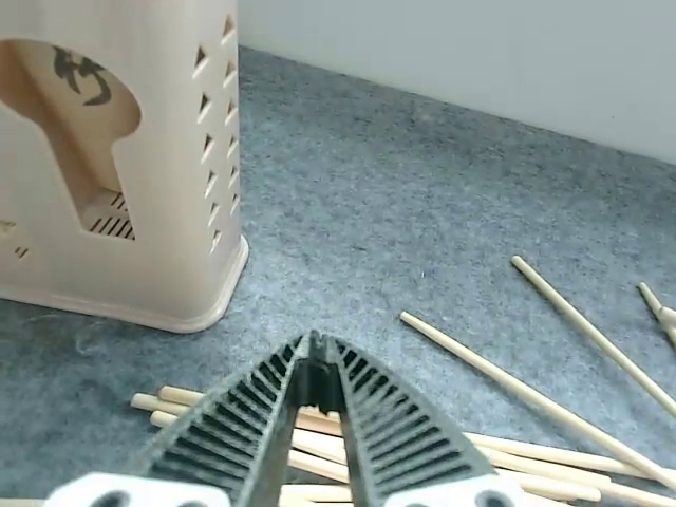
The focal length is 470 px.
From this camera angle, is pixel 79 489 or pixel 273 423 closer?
pixel 79 489

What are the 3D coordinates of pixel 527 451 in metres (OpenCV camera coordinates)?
(0.075, 0.084, 0.203)

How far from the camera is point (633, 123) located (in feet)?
1.328

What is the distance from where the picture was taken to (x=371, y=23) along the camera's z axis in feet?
1.359

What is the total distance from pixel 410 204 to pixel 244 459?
25.1 centimetres

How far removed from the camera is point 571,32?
1.225 feet

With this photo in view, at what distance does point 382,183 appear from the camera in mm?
333

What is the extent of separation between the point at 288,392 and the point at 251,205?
0.202 meters

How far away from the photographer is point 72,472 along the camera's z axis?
17.8 centimetres

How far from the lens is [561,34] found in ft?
1.236

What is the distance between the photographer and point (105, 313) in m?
0.223

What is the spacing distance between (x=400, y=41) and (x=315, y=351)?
1.195ft

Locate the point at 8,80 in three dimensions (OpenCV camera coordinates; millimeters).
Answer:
(-107, -54, 149)

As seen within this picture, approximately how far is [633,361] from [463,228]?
0.394 feet

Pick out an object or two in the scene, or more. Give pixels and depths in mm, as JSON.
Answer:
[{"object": "wooden chopsticks", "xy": [496, 374], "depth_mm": 228}]

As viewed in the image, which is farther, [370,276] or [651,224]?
[651,224]

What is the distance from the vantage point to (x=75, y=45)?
0.131 meters

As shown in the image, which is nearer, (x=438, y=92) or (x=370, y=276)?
(x=370, y=276)
